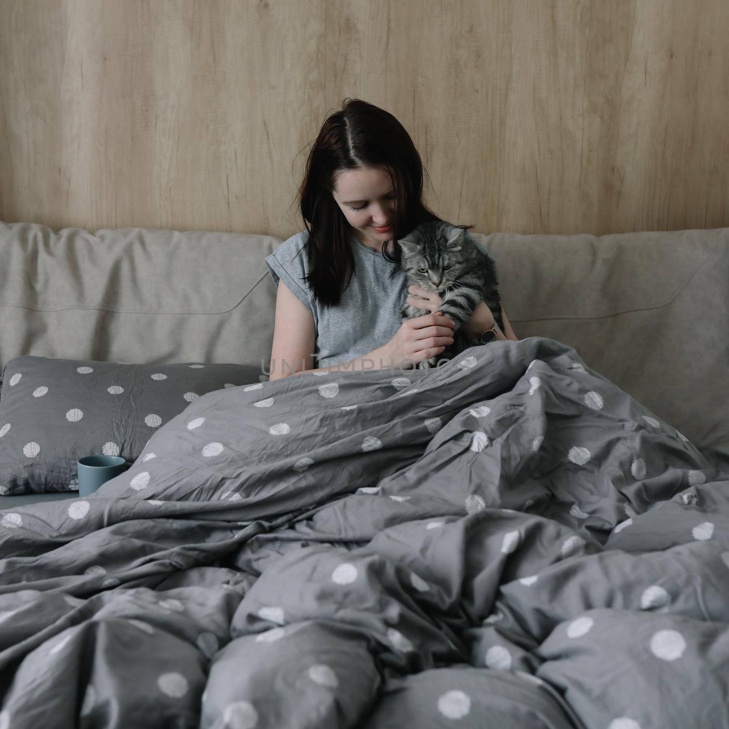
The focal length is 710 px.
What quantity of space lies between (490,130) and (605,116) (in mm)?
359

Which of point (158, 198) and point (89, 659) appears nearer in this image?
point (89, 659)

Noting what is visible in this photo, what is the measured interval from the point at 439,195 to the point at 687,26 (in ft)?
2.92

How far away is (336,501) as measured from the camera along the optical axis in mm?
1052

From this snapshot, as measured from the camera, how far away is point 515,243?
6.40 feet

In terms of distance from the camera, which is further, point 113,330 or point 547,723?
point 113,330

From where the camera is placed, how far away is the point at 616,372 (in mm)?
1853

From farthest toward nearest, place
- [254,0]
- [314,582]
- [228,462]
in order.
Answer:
[254,0] > [228,462] > [314,582]

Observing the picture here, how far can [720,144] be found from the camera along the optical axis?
2.21m

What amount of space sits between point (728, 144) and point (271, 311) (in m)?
1.52

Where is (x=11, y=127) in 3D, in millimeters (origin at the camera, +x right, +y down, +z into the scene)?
(-1038, -698, 2086)

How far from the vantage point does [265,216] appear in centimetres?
217

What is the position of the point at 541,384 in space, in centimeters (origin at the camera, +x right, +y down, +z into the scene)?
(29, 3, 117)

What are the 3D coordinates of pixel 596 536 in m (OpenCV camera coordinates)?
(0.34, 0.25, 1.04)

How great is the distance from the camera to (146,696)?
64cm

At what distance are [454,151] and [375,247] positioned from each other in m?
0.62

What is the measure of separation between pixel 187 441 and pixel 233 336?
68 centimetres

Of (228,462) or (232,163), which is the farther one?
(232,163)

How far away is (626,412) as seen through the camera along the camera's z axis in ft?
3.92

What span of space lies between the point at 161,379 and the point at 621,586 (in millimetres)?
1125

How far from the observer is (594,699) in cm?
65

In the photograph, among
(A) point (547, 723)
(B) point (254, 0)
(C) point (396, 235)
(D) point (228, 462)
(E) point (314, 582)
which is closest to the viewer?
(A) point (547, 723)

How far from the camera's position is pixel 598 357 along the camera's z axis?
73.4 inches
